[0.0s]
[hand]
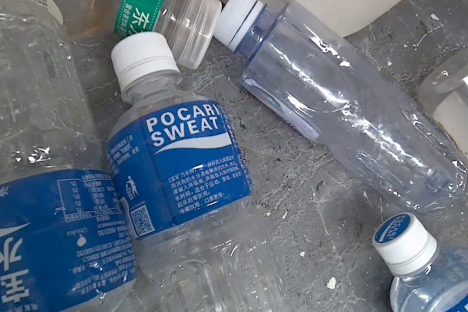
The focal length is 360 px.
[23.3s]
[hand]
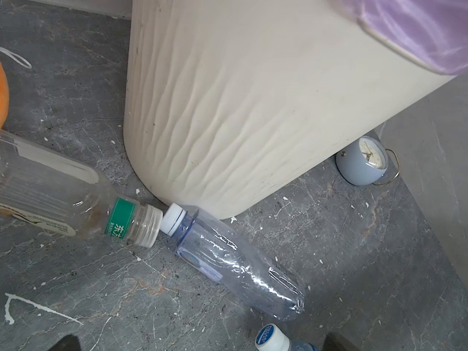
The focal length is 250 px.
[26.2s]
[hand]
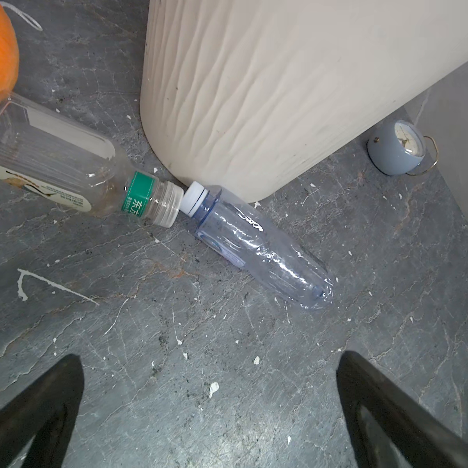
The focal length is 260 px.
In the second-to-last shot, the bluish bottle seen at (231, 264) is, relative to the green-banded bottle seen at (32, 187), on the right.
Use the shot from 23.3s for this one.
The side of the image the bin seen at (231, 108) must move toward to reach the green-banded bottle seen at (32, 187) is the left.
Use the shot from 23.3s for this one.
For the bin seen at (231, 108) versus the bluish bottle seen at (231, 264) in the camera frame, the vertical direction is up.
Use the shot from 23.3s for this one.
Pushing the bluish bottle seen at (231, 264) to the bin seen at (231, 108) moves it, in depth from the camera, closer
